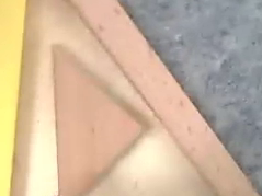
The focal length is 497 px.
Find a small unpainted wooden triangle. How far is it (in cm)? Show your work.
Position in the image: (92, 122)
Endpoints: (56, 128), (141, 124)
Apparent span = √((141 - 56)² + (128 - 124)²) = 85 px
Actual span ≈ 2.6 cm
Distance from the camera = focal length · actual span / apparent span = 497 · 2.6 / 85 = 15.2 cm
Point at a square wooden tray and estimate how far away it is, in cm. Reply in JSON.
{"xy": [184, 121], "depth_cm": 14.5}
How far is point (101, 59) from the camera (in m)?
0.14
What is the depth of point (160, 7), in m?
0.14
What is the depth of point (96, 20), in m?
0.14
